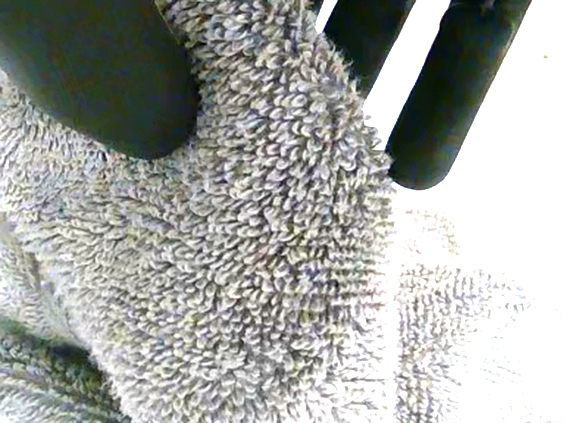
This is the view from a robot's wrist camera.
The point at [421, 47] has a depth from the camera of 68.0 cm.
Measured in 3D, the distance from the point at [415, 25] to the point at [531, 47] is 12.8 cm.
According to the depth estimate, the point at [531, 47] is 62.7 cm from the camera.
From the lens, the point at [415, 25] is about 67.5 cm away.
